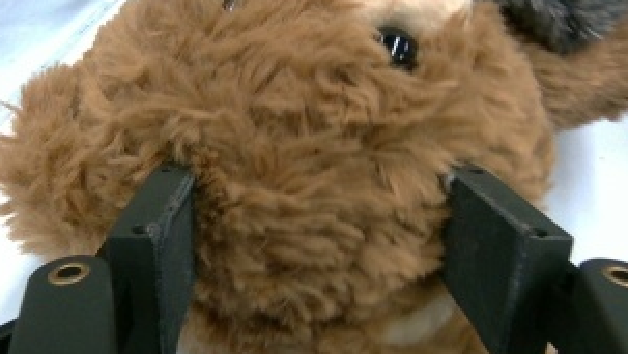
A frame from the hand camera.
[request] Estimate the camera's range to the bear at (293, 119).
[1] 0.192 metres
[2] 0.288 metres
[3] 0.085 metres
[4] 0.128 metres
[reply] [3]
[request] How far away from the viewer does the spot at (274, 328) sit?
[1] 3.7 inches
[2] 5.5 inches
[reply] [1]
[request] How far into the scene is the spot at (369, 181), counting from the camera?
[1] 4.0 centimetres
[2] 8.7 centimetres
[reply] [2]
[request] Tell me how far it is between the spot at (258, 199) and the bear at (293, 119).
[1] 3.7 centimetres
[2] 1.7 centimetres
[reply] [2]
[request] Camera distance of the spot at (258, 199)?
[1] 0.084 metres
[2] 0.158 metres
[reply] [1]
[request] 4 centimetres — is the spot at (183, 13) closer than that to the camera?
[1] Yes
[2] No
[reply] [2]
